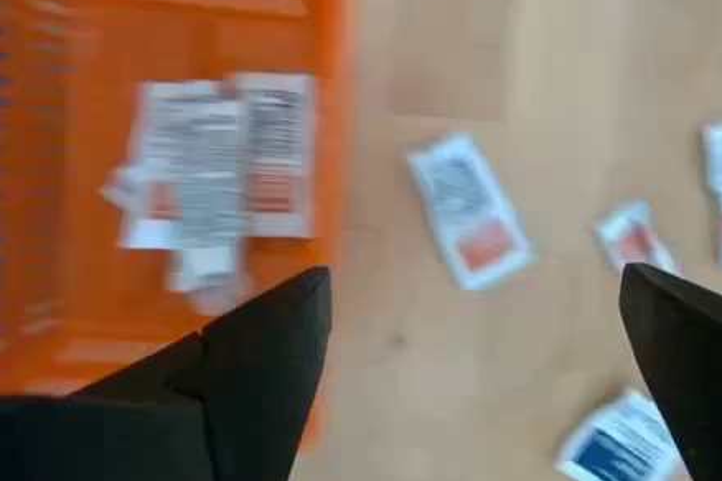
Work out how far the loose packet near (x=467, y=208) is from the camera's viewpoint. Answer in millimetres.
218 millimetres
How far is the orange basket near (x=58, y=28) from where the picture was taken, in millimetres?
187 millimetres
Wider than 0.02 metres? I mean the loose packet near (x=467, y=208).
Yes
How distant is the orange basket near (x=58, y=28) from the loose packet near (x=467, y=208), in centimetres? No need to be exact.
16 centimetres
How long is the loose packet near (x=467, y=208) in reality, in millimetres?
63 millimetres
